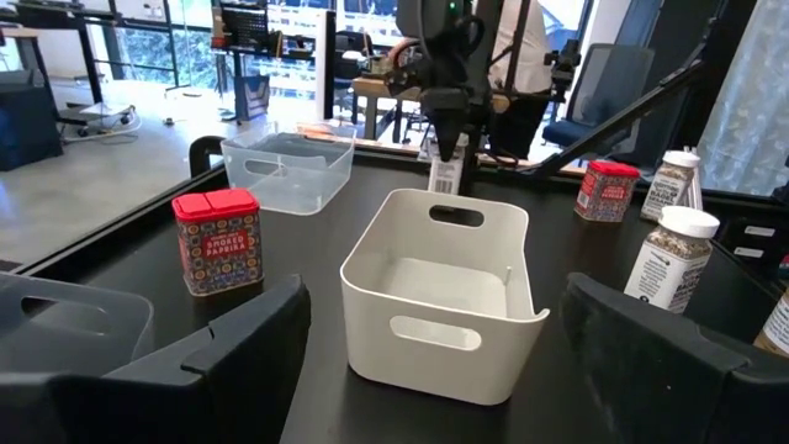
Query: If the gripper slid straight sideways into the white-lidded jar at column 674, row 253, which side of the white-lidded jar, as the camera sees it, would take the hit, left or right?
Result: Left.
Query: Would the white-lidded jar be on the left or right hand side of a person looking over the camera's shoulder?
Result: Right.
